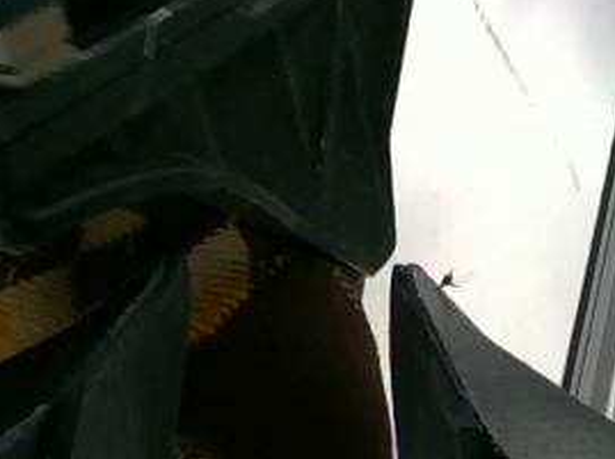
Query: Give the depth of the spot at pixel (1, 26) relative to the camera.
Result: The spot at pixel (1, 26) sits about 9.3 centimeters away.
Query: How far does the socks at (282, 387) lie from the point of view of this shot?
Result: Estimated at 16.8 centimeters.
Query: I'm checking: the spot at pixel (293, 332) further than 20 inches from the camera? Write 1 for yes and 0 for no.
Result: 0
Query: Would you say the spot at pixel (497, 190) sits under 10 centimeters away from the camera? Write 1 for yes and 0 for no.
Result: 0
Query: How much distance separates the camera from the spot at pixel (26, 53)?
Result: Depth: 9.6 centimeters.
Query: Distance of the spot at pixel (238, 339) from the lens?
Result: Roughly 17.1 centimeters.
